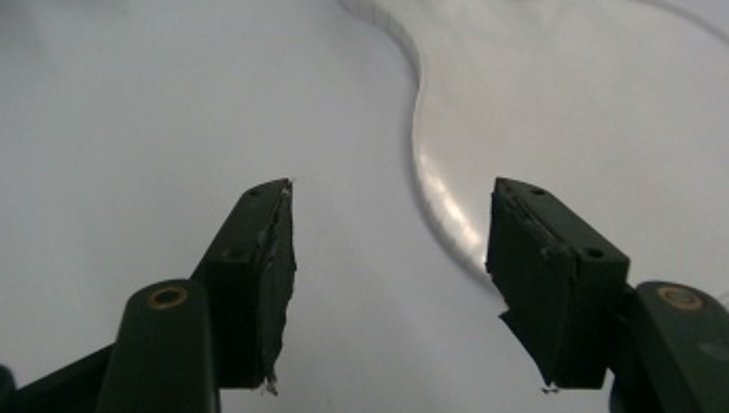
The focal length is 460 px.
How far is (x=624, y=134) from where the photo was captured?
222 mm

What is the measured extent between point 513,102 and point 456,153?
0.137 feet

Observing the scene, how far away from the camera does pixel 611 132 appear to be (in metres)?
0.222

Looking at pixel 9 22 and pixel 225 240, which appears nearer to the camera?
pixel 225 240

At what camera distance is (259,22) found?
26.7cm

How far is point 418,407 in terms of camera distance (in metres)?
0.200

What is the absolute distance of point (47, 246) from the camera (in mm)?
240

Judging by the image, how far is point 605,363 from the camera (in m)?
0.075

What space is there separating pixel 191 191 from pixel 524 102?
17.7cm

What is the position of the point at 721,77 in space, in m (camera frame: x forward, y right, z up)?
(0.226, 0.175, 0.064)

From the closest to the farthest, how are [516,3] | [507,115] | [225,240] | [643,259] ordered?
[225,240], [643,259], [507,115], [516,3]

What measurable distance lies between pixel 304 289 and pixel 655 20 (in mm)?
228

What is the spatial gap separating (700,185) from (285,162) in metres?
0.197

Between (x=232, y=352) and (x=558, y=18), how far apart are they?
0.245m

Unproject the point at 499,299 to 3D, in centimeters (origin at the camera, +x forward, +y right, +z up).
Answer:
(21.0, 6.0, -4.2)

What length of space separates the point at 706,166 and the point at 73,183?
321 mm

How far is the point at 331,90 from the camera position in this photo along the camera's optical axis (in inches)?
9.78

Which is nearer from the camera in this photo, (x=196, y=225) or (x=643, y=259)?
(x=643, y=259)

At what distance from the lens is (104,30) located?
0.277 metres

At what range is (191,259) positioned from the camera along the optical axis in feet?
0.753

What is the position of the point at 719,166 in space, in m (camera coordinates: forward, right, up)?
(0.214, 0.163, 0.019)

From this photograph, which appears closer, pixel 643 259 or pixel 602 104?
pixel 643 259

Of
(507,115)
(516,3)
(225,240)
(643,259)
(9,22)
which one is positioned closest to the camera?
(225,240)
